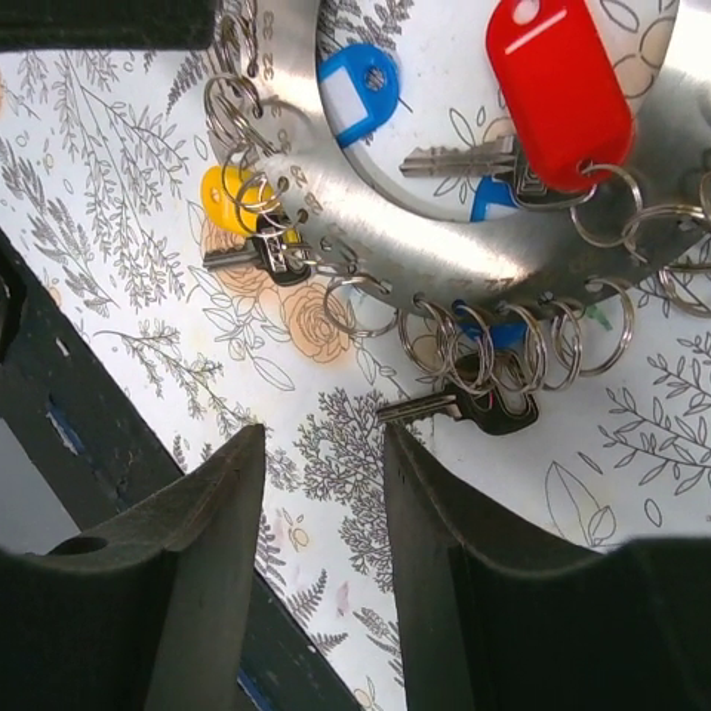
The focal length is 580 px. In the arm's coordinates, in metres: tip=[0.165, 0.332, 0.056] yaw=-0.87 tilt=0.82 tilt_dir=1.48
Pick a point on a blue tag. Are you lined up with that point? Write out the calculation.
Blue tag: pixel (345, 73)
Going straight down, the gripper lands at: (406, 388)
Error right in the picture ~ -0.018 m
Error up in the picture ~ 0.090 m
Picture right, in the arm's axes = (cos(yaw), sin(yaw)) = (cos(-0.87), sin(-0.87)) = (0.645, -0.764)
Picture up, in the arm's axes = (-sin(yaw), cos(yaw)) = (0.764, 0.645)
Move = error right * picture right + error up * picture up = -0.018 * (0.645, -0.764) + 0.090 * (0.764, 0.645) = (0.057, 0.072) m
Goal = tip + move = (0.165, 0.332) + (0.057, 0.072) = (0.222, 0.404) m
Distance to move = sqrt(0.057**2 + 0.072**2) = 0.092 m
Lined up (within 0.02 m)? 0.092 >= 0.02, so no
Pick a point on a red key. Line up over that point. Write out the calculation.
Red key: pixel (569, 110)
Going straight down, the gripper lands at: (406, 388)
Error right in the picture ~ 0.043 m
Error up in the picture ~ 0.077 m
Picture right, in the arm's axes = (cos(yaw), sin(yaw)) = (cos(-0.87), sin(-0.87)) = (0.645, -0.764)
Picture up, in the arm's axes = (-sin(yaw), cos(yaw)) = (0.764, 0.645)
Move = error right * picture right + error up * picture up = 0.043 * (0.645, -0.764) + 0.077 * (0.764, 0.645) = (0.087, 0.017) m
Goal = tip + move = (0.165, 0.332) + (0.087, 0.017) = (0.252, 0.349) m
Distance to move = sqrt(0.087**2 + 0.017**2) = 0.089 m
Lined up before the move (within 0.02 m)? 0.089 >= 0.02, so no
